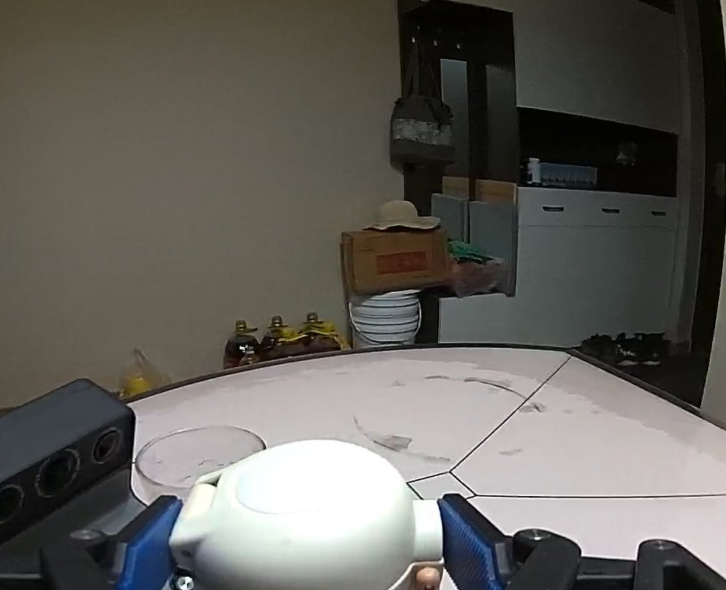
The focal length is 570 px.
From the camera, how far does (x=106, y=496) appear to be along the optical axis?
0.22 meters

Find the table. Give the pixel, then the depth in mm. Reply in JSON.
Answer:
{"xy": [655, 508], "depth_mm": 427}

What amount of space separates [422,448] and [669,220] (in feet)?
9.56

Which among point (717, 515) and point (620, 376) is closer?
point (717, 515)

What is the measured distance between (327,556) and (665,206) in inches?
128.37

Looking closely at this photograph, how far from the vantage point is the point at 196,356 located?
2.42 meters

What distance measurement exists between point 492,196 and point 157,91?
156.0 centimetres

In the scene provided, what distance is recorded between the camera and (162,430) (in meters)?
0.58

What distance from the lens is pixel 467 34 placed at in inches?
98.44

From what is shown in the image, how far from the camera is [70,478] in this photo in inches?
7.76

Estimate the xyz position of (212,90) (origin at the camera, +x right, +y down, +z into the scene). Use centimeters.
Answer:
(-60.4, -86.9, 226.7)

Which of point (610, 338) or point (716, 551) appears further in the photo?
point (610, 338)

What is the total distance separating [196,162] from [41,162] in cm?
65.3

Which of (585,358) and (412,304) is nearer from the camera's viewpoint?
(585,358)

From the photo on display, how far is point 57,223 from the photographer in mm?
2130

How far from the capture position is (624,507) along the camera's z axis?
0.43 metres

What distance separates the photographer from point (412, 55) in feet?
8.23

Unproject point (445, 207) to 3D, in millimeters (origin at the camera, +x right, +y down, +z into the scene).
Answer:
(406, -431, 2810)
